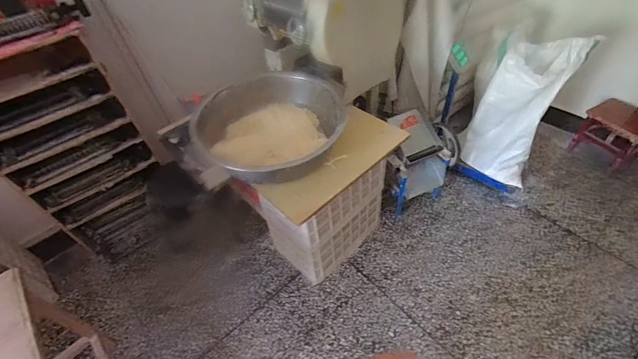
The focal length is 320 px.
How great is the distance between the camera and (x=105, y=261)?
155.9 centimetres

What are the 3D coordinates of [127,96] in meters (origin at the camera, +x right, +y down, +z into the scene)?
(-0.955, -0.413, 1.575)

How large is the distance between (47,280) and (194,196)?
27.97 inches

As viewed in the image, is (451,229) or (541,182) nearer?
(451,229)

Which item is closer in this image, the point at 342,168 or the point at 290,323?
the point at 342,168

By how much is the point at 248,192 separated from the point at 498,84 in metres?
1.297

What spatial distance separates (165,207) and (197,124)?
2.373 feet

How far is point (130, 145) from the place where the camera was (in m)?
1.444

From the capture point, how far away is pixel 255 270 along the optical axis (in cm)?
153.8

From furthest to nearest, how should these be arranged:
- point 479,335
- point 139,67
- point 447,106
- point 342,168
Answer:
point 447,106 > point 139,67 > point 479,335 > point 342,168

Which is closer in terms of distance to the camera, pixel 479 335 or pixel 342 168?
pixel 342 168

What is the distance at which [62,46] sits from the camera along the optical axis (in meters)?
1.021

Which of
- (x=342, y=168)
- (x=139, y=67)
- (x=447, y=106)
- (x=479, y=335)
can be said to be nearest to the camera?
(x=342, y=168)

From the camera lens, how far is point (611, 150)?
184.4 cm

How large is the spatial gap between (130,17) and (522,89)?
177.0cm

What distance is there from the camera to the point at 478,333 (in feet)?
4.213

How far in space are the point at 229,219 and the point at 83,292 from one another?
72.0 cm

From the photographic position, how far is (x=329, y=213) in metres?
1.235

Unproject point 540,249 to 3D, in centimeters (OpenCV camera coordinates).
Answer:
(106.4, 33.5, 152.0)

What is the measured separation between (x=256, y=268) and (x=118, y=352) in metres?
0.630

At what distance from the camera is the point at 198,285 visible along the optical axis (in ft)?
4.959

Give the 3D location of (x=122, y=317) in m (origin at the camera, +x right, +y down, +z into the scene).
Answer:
(-0.866, 0.607, 1.396)

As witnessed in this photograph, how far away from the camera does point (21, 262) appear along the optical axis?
1.248m
